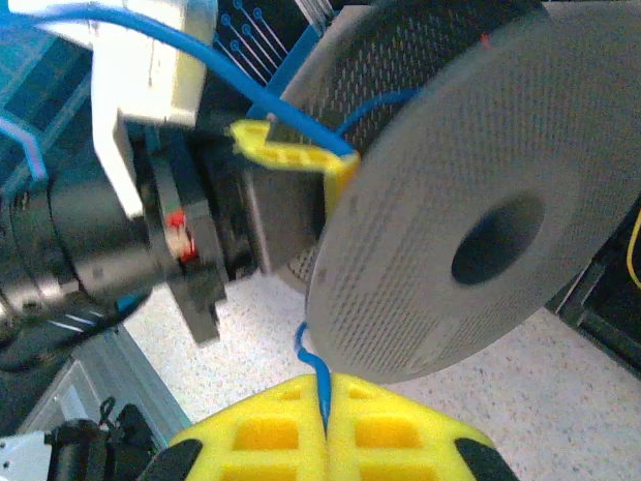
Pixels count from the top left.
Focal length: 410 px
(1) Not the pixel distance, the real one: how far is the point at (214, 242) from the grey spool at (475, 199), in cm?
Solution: About 10.1 cm
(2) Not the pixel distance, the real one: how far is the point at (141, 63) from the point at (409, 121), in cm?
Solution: About 8.2 cm
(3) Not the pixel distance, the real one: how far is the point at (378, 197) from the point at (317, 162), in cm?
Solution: About 4.2 cm
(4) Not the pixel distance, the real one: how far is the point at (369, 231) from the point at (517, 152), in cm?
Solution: About 6.5 cm
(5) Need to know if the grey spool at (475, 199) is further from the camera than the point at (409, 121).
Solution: Yes
